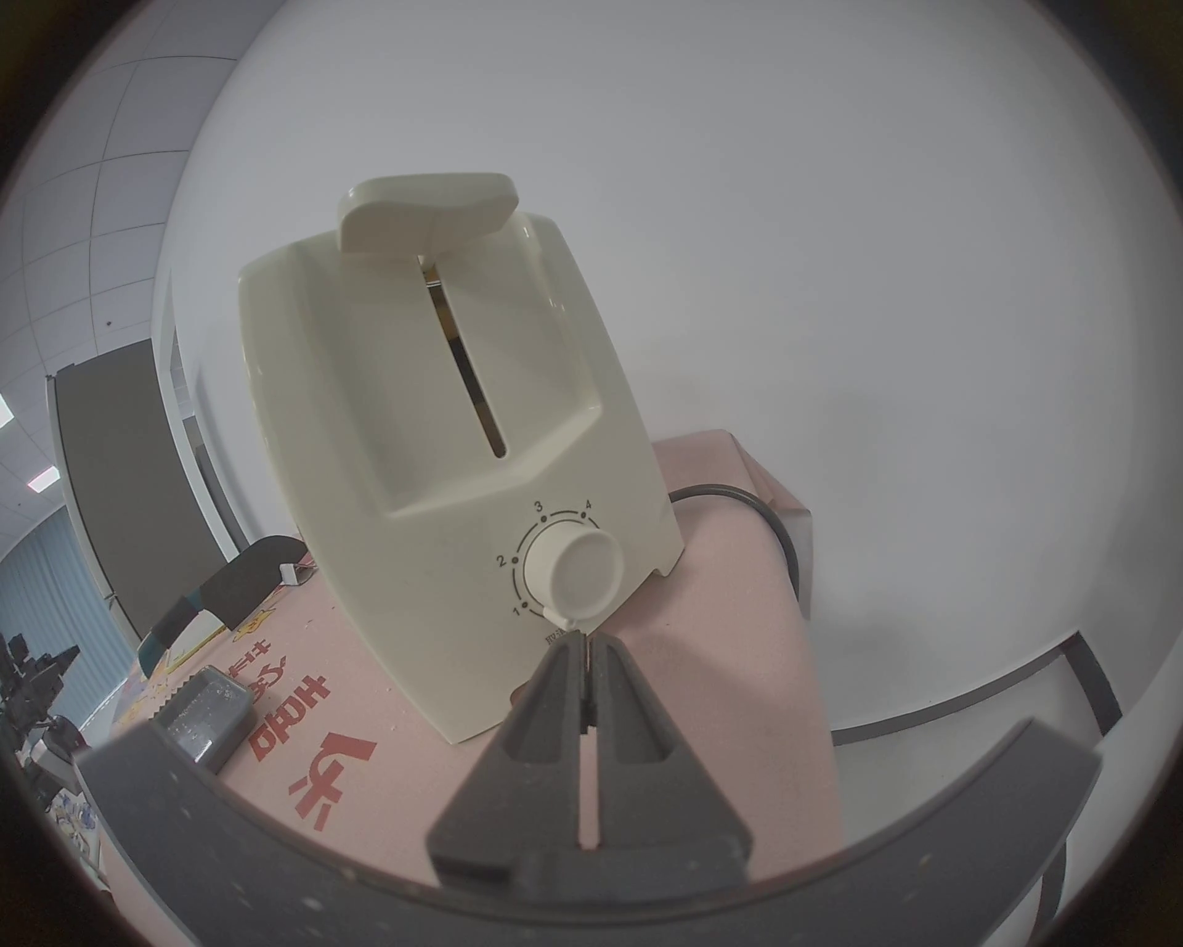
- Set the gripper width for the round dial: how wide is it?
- ~3.0 cm
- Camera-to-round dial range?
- ~8.8 cm
